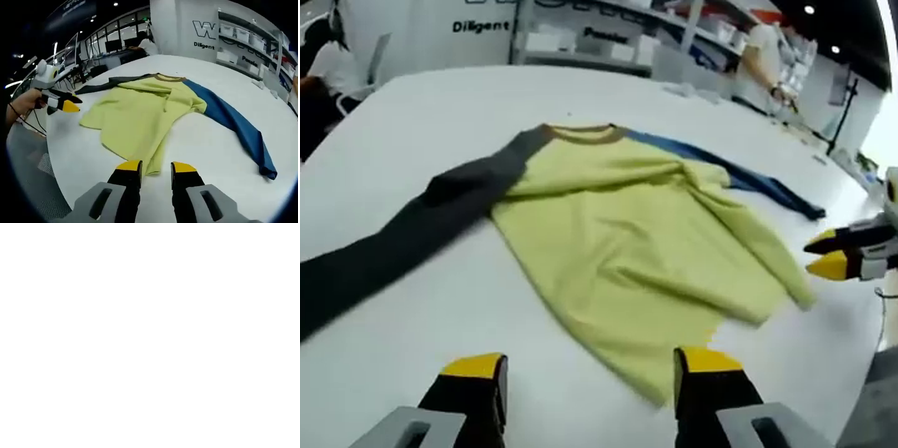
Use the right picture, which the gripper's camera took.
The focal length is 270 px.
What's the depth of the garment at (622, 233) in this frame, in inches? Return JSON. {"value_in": 9.2}
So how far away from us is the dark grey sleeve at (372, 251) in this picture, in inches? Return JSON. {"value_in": 5.9}
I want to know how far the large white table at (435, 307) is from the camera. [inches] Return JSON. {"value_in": 5.6}
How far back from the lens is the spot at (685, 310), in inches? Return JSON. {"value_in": 7.2}
